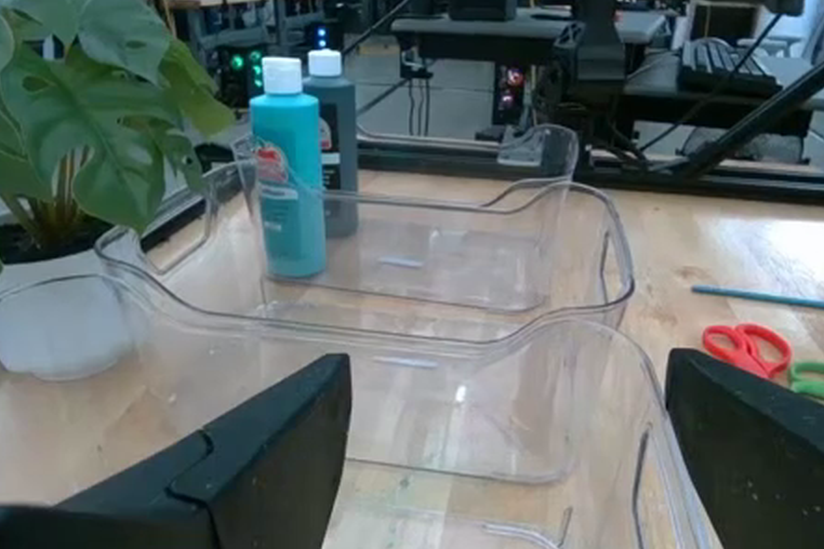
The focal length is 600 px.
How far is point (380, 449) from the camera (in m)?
0.314
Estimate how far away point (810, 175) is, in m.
0.744
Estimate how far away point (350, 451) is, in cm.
31.4
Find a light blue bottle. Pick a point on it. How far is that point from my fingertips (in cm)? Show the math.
Where the fingertips would meet: at (505, 370), depth ~ 11.0 cm
Light blue bottle: at (285, 110), depth ~ 42.2 cm
Ahead = object depth - fingertip depth = 42.2 - 11.0 = 31.2 cm
Right of the fingertips ~ -12.5 cm
Down from the fingertips ~ -12.7 cm
Distance = sqrt(ahead**2 + right**2 + down**2) = sqrt(31.2**2 + (-12.5)**2 + (-12.7)**2) = 35.9 cm
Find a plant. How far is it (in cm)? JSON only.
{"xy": [49, 127], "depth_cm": 25.2}
